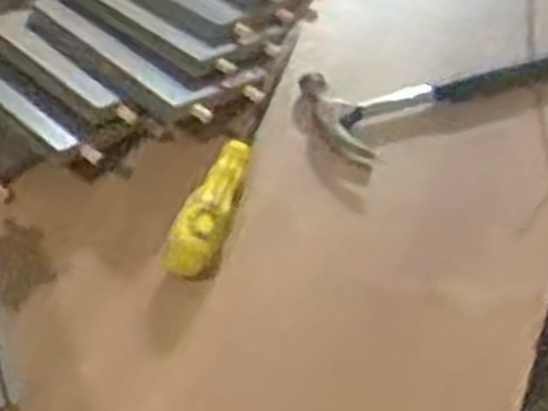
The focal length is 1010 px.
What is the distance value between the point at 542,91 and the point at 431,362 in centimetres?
24.0

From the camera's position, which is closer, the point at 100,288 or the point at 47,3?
the point at 100,288

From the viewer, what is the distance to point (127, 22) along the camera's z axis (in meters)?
0.76

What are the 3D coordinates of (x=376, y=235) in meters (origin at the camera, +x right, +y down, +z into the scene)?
(0.072, 0.021, 0.727)

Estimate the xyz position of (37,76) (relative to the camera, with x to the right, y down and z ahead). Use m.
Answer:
(-0.173, -0.094, 0.726)

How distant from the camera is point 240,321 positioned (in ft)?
2.26

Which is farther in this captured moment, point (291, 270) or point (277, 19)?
point (277, 19)

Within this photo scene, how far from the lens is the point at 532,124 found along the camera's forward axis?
0.77 meters

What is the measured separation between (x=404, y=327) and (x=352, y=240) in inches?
2.84

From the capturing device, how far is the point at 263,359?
679 millimetres

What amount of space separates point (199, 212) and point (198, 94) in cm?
9.7

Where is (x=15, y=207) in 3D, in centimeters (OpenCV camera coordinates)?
(-18.2, 0.2, 70.3)

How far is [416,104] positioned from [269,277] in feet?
0.60

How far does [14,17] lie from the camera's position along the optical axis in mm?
755

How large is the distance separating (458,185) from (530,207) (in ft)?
0.17

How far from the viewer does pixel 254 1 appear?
2.616 ft

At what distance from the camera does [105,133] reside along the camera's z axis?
70.3cm

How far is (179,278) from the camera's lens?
684 mm

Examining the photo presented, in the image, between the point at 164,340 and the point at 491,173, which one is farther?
the point at 491,173

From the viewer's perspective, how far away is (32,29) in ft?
2.45

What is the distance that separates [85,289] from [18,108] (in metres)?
0.14
